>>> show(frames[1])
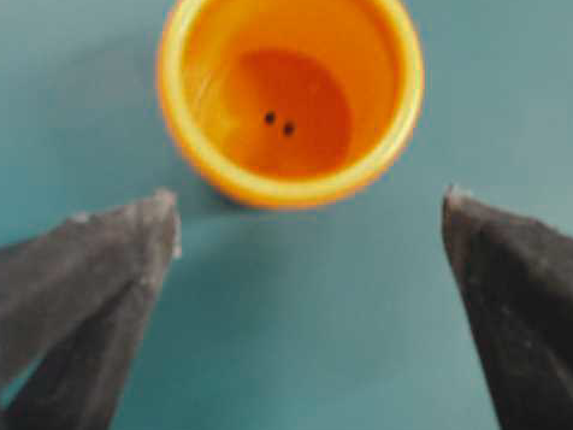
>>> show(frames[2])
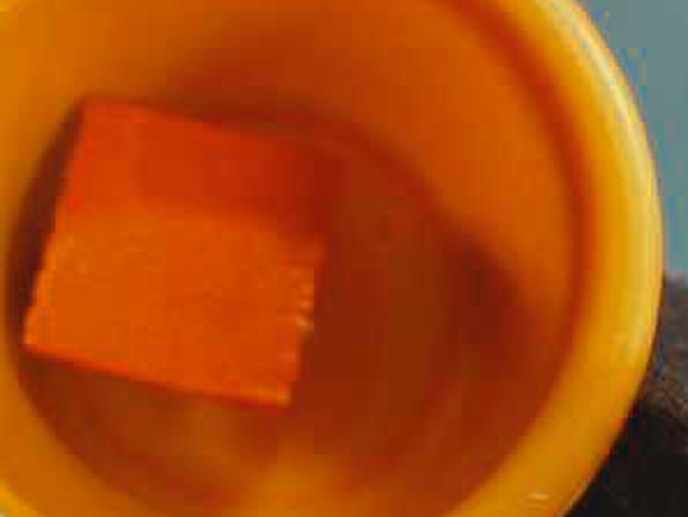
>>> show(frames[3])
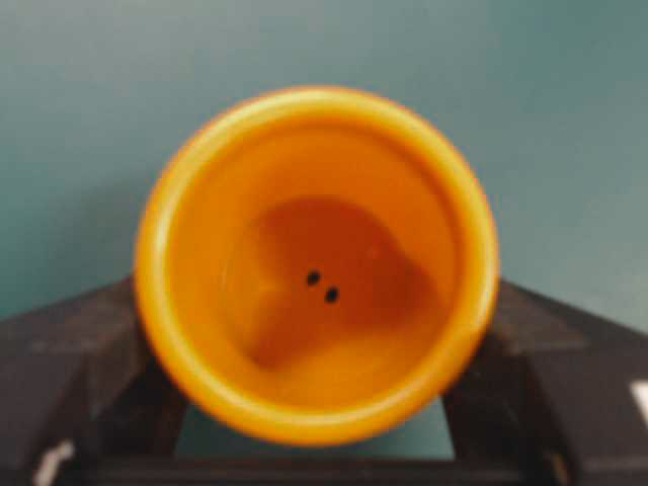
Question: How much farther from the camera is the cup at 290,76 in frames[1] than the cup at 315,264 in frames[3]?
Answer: 6.0 cm.

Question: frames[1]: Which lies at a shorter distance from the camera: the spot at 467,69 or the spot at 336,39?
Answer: The spot at 336,39.

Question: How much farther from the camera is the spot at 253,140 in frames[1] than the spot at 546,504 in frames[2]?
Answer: 10.1 cm.

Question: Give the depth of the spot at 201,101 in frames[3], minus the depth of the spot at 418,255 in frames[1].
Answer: -6.7 cm.

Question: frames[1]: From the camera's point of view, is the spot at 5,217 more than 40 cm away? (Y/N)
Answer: N.

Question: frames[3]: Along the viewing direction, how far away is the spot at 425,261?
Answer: 12.4 cm.

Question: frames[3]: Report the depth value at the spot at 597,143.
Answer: 15.7 cm.

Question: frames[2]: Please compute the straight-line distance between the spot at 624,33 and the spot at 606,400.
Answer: 13.9 cm.

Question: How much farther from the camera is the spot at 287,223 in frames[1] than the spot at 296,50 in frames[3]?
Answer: 6.1 cm.

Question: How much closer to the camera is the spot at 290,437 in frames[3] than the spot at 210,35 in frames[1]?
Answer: 9.0 cm.

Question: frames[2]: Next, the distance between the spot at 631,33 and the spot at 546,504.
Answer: 14.4 cm.

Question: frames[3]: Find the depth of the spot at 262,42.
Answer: 15.1 cm.

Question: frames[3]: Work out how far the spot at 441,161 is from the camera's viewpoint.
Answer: 10.5 cm.

